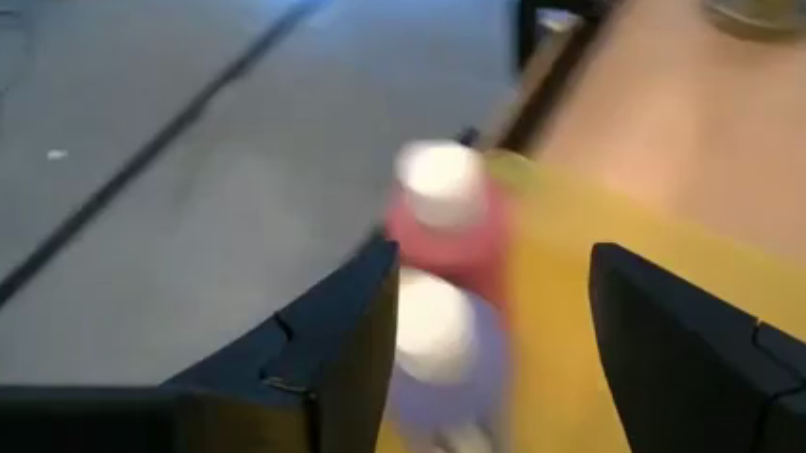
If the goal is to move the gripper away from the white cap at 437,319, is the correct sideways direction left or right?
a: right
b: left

a: right

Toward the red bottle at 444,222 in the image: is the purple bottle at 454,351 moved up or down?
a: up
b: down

a: up

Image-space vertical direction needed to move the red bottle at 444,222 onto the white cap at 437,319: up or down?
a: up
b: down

b: down

